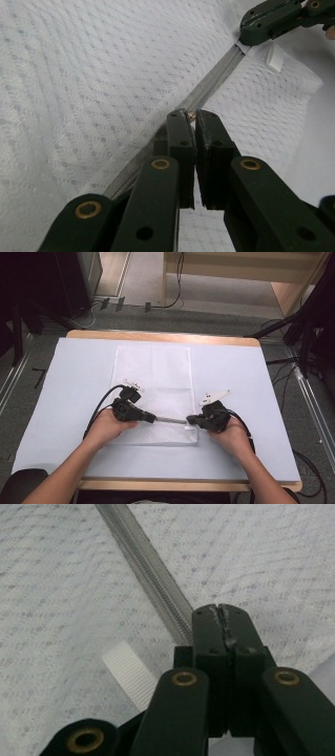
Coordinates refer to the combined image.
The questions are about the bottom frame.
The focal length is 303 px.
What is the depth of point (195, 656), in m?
0.074
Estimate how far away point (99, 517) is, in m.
0.149
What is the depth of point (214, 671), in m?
0.073
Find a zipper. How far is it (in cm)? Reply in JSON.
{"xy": [138, 550], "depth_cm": 13.6}
